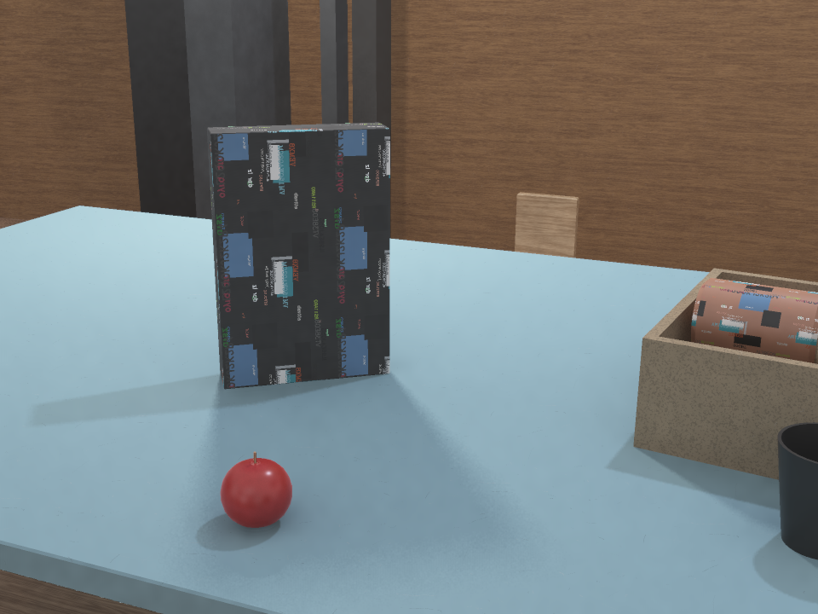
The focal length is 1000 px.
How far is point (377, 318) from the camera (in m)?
1.205
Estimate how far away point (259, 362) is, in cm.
118.2
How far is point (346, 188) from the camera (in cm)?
114.6
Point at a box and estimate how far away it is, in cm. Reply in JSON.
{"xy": [301, 251], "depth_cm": 115.4}
